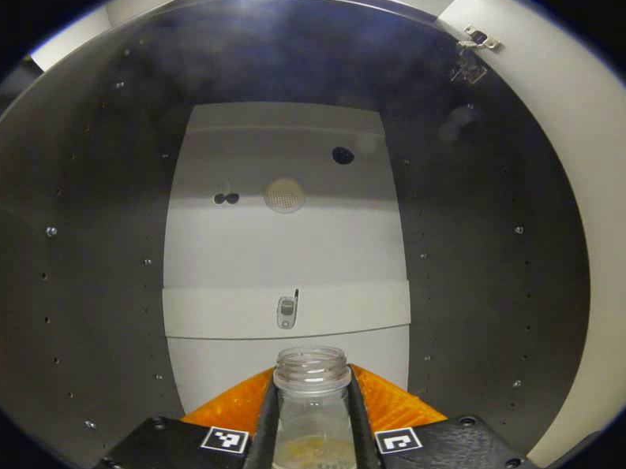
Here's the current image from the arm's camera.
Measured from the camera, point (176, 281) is 10.8 inches away.
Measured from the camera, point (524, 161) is 5.5 inches away.
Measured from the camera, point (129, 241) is 8.1 inches away.
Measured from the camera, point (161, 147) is 10.5 inches away.
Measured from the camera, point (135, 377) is 6.4 inches away.
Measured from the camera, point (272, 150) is 13.8 inches away.
